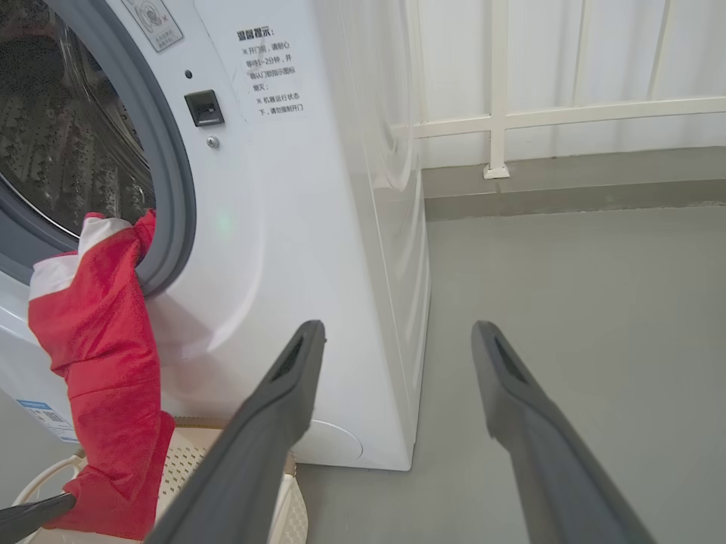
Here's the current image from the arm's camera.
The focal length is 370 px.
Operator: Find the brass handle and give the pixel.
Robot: This photo doesn't show any brass handle.
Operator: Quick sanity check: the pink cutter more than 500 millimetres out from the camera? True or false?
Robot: This photo doesn't show any pink cutter.
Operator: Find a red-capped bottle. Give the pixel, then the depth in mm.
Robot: I don't see a red-capped bottle.
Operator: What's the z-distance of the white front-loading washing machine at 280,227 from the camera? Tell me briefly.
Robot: Estimated at 286 millimetres.
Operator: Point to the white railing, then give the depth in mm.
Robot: 622,109, 956 millimetres
